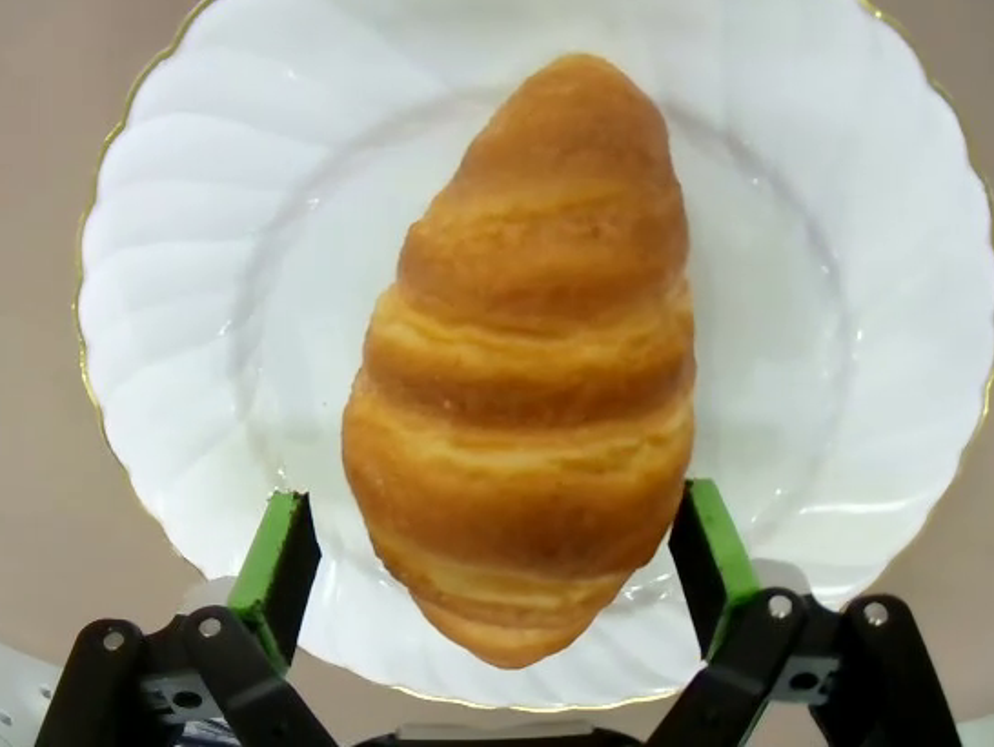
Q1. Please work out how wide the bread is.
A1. around 62 mm

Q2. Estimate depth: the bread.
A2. around 104 mm

